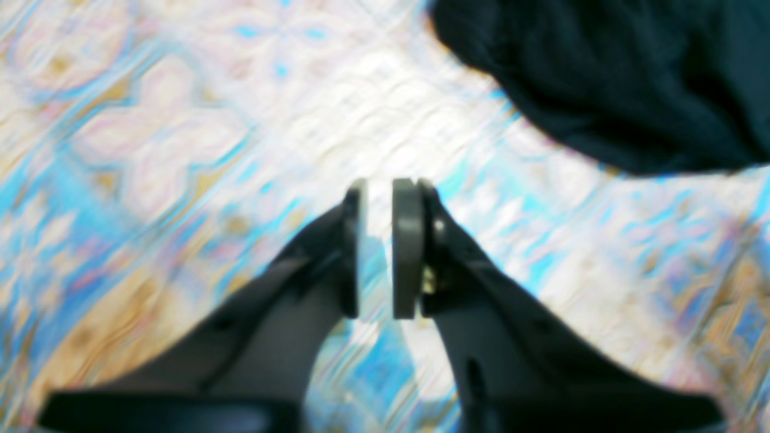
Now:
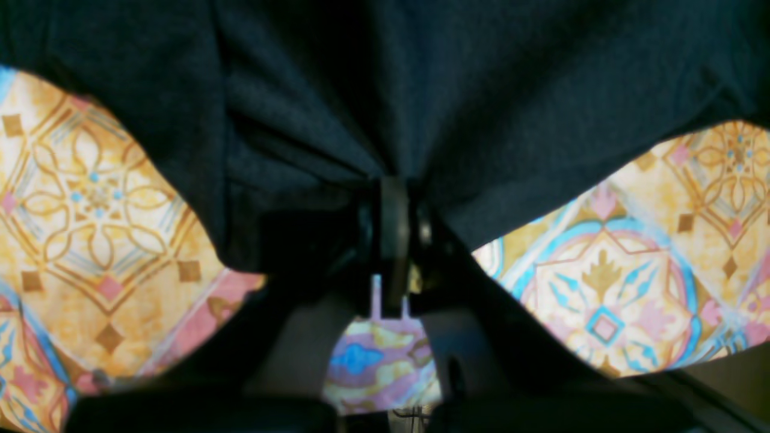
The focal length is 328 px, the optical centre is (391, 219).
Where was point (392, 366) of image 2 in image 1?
out of view
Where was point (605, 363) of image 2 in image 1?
out of view
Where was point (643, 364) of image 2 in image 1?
out of view
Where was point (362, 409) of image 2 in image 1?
out of view
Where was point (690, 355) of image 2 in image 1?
out of view
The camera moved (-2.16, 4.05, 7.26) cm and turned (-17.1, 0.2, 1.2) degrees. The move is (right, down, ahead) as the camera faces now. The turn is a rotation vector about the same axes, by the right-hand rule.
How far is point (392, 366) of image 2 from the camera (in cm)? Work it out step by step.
In image 1: out of view, so can't triangulate
Depth by eye ≈ 12.6 cm
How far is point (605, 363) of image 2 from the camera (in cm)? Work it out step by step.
In image 1: out of view, so can't triangulate
Depth by eye ≈ 13.3 cm
